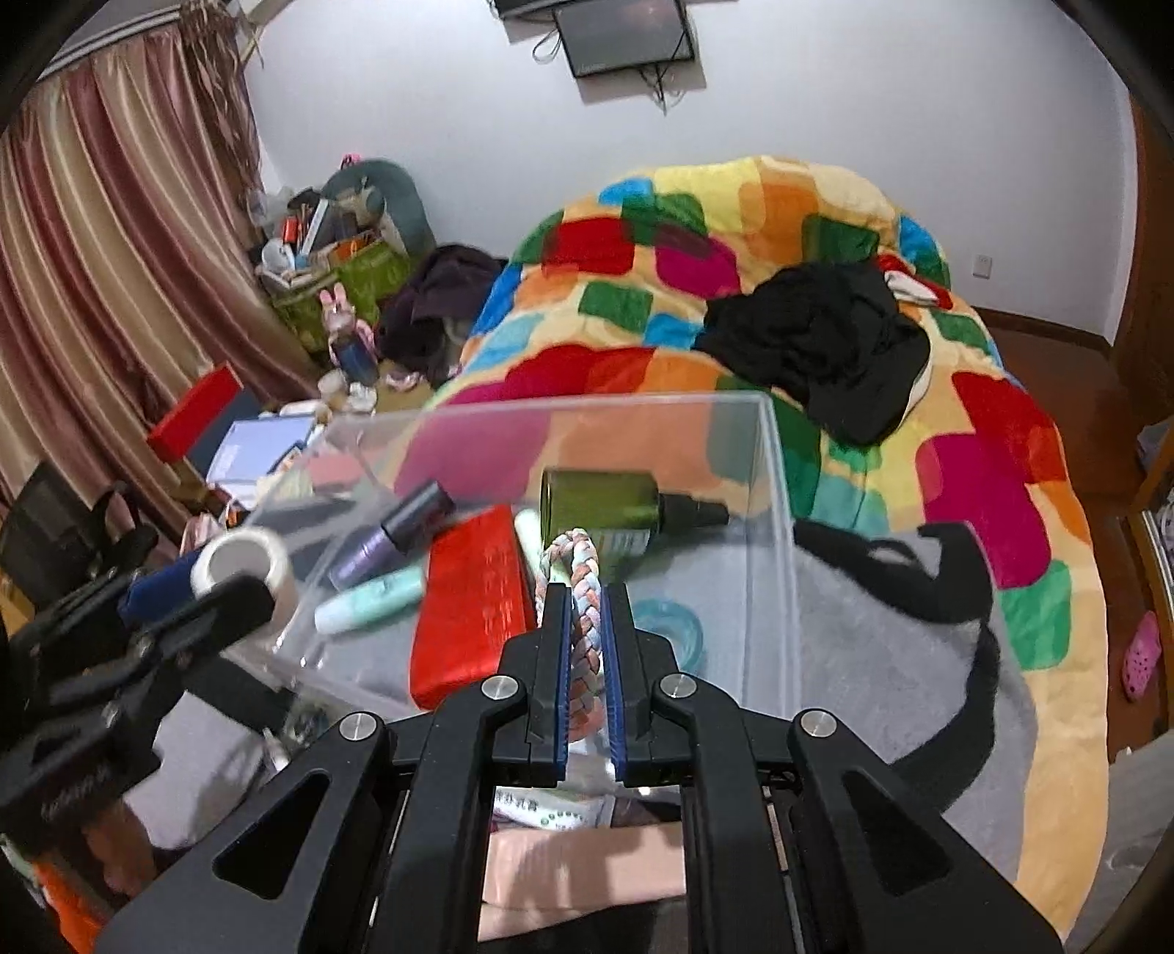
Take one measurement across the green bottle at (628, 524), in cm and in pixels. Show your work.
Real size ≈ 7.6 cm
Opposite edges: (540, 521), (696, 528)
Apparent size = √((696 - 540)² + (528 - 521)²) = 156 px
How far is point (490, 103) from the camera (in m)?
1.156
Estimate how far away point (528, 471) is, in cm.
24.9
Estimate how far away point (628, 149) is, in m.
1.222
